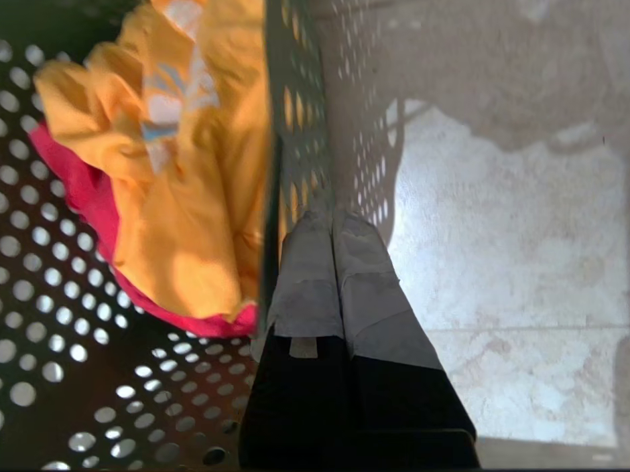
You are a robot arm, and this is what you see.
How far off is the surface at (137, 77) from whoever took this picture? Round it. -> approximately 0.33 meters
How far would I have to move to get from the surface at (597, 180) to the surface at (189, 357) in a straight line? Round it. -> approximately 0.43 meters
How much more distant from the viewpoint is the surface at (189, 357) than the surface at (11, 189)? Round it. -> approximately 0.11 meters
Now find how far the surface at (118, 211) is from the surface at (592, 94). Round it. -> approximately 0.41 meters
The surface at (597, 180) vs the surface at (118, 211): how much deeper into the scene is the first? Round it. -> approximately 0.10 meters
I'd like to know which is nearer the camera: the surface at (592, 94) or the surface at (13, 380). -> the surface at (13, 380)
Distance from the surface at (13, 380) to the surface at (137, 77)? Round it. -> approximately 0.26 meters
